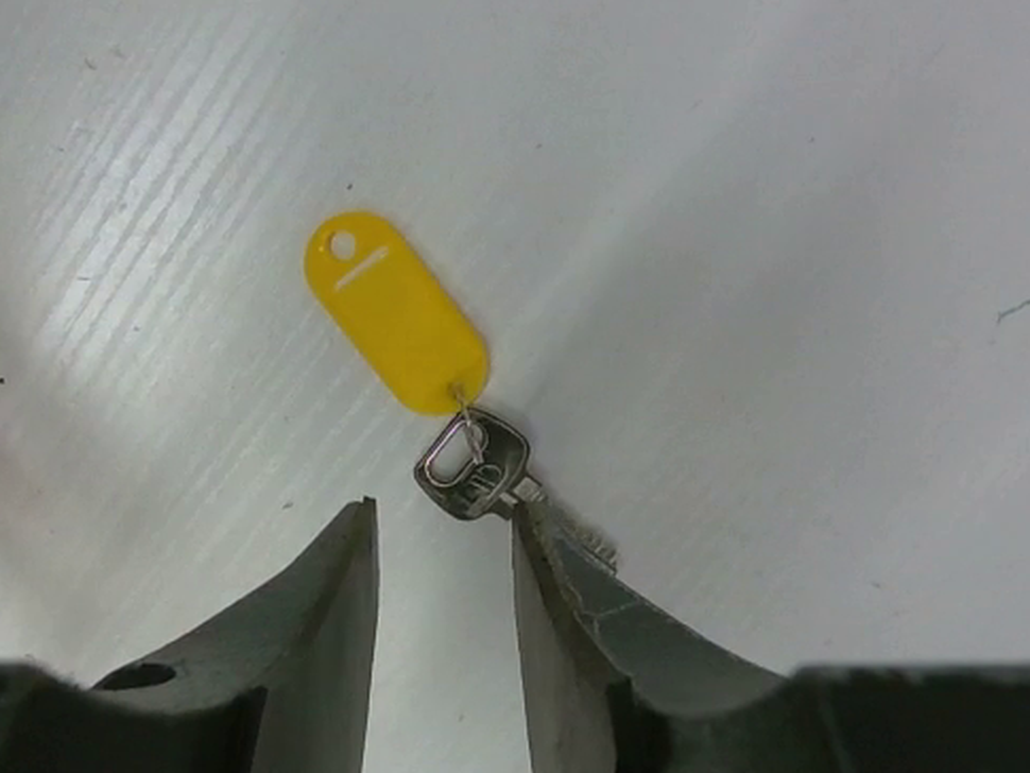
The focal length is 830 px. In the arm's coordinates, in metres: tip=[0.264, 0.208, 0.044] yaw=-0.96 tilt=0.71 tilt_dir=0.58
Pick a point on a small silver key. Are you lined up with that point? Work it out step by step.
Small silver key: pixel (491, 483)
Spot straight below the gripper: (442, 470)
Gap right in the image ≈ 0.010 m
Gap up in the image ≈ -0.002 m
Image right, in the arm's axes = (cos(yaw), sin(yaw)) = (cos(-0.96), sin(-0.96)) = (0.574, -0.819)
Image up, in the arm's axes = (-sin(yaw), cos(yaw)) = (0.819, 0.574)
Move = gap right × image right + gap up × image up = 0.010 × (0.574, -0.819) + (-0.002) × (0.819, 0.574) = (0.004, -0.009) m
Goal = tip + move = (0.264, 0.208) + (0.004, -0.009) = (0.268, 0.199) m
Distance to move = √(0.004² + (-0.009)²) = 0.010 m
Lined up (within 0.02 m)? 0.010 < 0.02, so yes
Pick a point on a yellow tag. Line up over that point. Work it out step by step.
Yellow tag: pixel (364, 272)
Spot straight below the gripper: (442, 470)
Gap right in the image ≈ -0.016 m
Gap up in the image ≈ 0.043 m
Image right, in the arm's axes = (cos(yaw), sin(yaw)) = (cos(-0.96), sin(-0.96)) = (0.574, -0.819)
Image up, in the arm's axes = (-sin(yaw), cos(yaw)) = (0.819, 0.574)
Move = gap right × image right + gap up × image up = -0.016 × (0.574, -0.819) + 0.043 × (0.819, 0.574) = (0.026, 0.038) m
Goal = tip + move = (0.264, 0.208) + (0.026, 0.038) = (0.290, 0.246) m
Distance to move = √(0.026² + 0.038²) = 0.046 m
Lined up already (within 0.02 m)? 0.046 ≥ 0.02, so no
